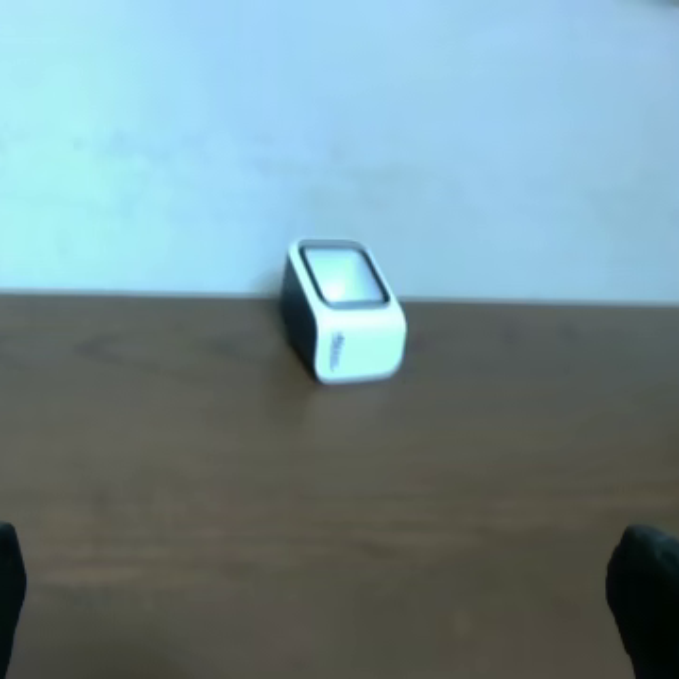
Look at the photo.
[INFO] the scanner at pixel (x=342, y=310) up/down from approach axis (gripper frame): Down: 13.1 cm
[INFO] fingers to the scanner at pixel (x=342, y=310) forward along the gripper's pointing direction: 40.1 cm
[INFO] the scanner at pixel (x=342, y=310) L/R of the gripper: Right
